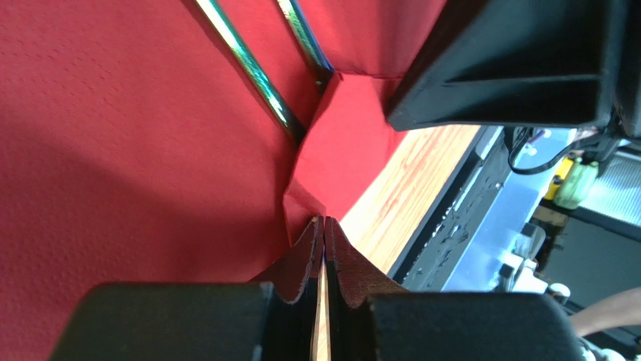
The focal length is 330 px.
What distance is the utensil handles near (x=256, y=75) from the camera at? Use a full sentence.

By my estimate, the utensil handles near (x=256, y=75) are 9.8 centimeters from the camera.

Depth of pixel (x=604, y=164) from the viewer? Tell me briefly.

From the lens, pixel (x=604, y=164) is about 346.5 centimeters away.

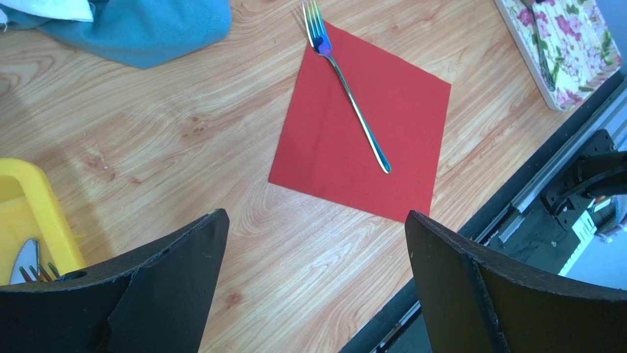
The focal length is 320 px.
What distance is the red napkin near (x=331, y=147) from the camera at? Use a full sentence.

By my estimate, the red napkin near (x=331, y=147) is 35.6 centimeters from the camera.

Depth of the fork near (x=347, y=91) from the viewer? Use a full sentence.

From the lens, the fork near (x=347, y=91) is about 36.8 centimeters away.

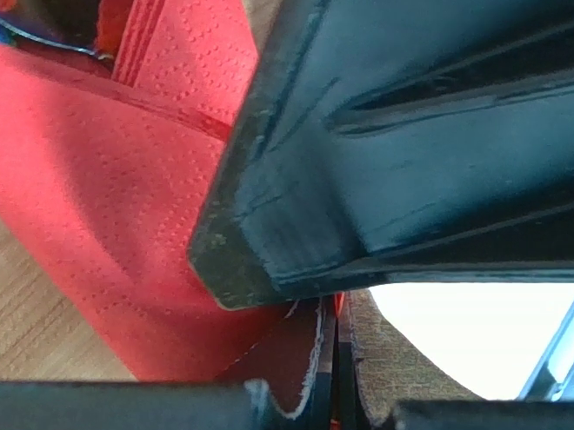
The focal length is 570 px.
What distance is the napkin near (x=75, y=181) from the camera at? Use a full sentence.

By my estimate, the napkin near (x=75, y=181) is 9.3 centimeters from the camera.

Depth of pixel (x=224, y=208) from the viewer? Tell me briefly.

From the lens, pixel (x=224, y=208) is about 7.4 centimeters away.

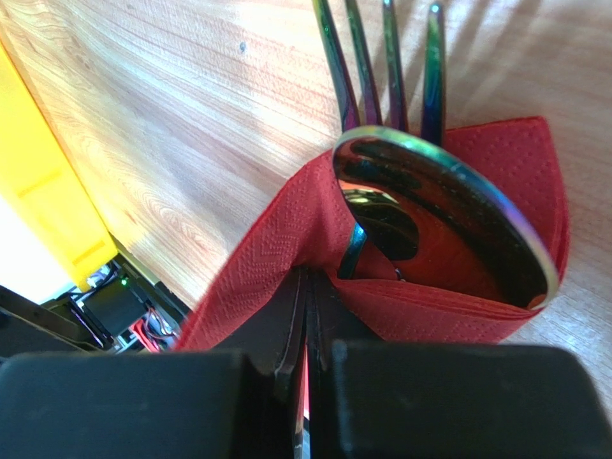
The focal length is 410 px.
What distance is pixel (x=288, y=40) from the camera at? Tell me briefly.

By my estimate, pixel (x=288, y=40) is 9.0 centimeters from the camera.

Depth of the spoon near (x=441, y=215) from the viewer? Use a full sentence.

From the lens, the spoon near (x=441, y=215) is about 8.2 centimeters away.

